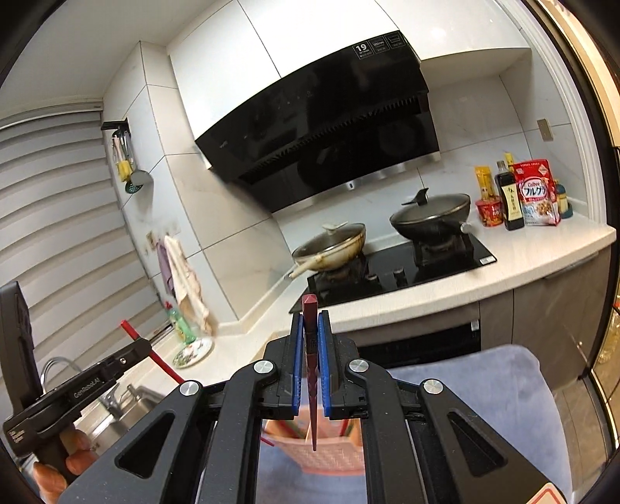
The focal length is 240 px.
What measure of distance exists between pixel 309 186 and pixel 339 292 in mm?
512

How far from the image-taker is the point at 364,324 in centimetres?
67.8

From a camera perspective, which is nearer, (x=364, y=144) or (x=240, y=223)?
(x=364, y=144)

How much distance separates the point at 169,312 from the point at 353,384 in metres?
1.126

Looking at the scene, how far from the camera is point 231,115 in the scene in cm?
74.5

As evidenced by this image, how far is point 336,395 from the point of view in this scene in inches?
2.67

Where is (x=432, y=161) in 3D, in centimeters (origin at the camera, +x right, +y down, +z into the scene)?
(53.5, -44.1, 90.4)

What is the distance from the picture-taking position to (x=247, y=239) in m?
1.051

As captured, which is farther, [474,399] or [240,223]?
[240,223]

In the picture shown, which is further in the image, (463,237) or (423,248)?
(423,248)

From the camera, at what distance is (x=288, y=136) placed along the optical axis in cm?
79.5

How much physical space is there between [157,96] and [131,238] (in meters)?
0.686

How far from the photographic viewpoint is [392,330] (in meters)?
0.668

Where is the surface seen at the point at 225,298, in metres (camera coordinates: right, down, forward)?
(-0.320, 0.141, 0.849)

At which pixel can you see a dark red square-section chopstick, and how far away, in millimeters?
(311, 310), 112 millimeters

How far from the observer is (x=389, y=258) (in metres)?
0.978

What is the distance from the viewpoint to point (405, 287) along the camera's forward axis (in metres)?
0.711

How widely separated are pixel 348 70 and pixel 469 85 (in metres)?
0.682
